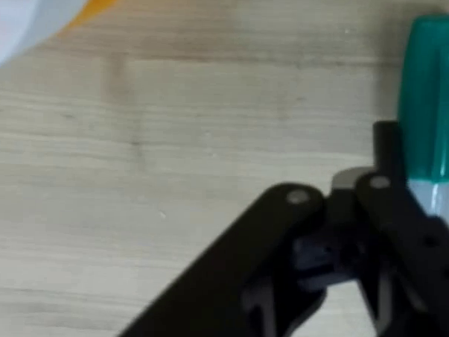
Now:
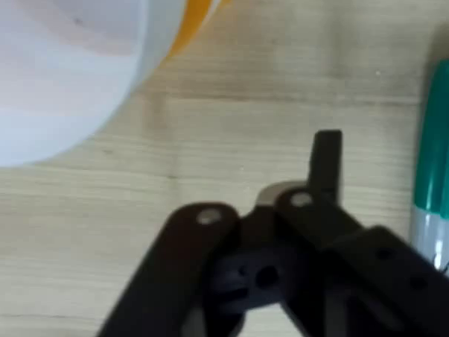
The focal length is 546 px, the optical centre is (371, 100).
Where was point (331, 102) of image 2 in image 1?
[298, 62]
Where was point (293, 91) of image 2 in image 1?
[259, 51]
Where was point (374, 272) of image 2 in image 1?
on the gripper
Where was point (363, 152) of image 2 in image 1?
[334, 116]
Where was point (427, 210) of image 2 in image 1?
hidden
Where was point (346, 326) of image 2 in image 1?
on the gripper
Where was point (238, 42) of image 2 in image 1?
out of view
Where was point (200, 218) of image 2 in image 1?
on the gripper
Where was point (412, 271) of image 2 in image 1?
on the gripper
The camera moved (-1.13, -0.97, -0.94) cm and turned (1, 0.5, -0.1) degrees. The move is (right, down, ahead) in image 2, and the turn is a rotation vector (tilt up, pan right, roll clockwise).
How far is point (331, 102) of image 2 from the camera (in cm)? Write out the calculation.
In image 1: (298, 62)
Lens distortion: small
Corrected for the turn = (298, 62) rotated by (-1, -0.5, 0.1) degrees = (293, 71)
Shift in x = 293 - 331 = -38 px
Pixels from centre = 293 - 371 = -78 px
Depth = (focal length * move right - pixels from centre * move ahead) / shift = (546 * (-1.13) - (-78) * (-0.94)) / (-38) = (-616.98 - 73.32) / (-38) = -690.3 / (-38) = 18.2 cm
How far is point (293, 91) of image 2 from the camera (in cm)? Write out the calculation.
In image 1: (259, 51)
Lens distortion: small
Corrected for the turn = (259, 51) rotated by (-1, -0.5, 0.1) degrees = (254, 60)
Shift in x = 254 - 293 = -39 px
Pixels from centre = 254 - 371 = -117 px
Depth = (focal length * move right - pixels from centre * move ahead) / shift = (546 * (-1.13) - (-117) * (-0.94)) / (-39) = (-616.98 - 109.98) / (-39) = -726.96 / (-39) = 18.6 cm
